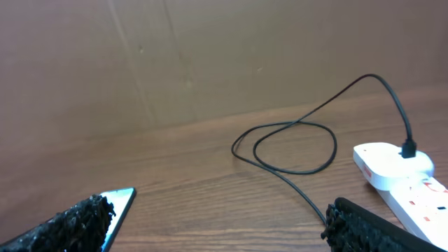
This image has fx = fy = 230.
[request] Robot, is the phone under 560 mm from your finger tips?
[1] No [2] Yes
[reply] 2
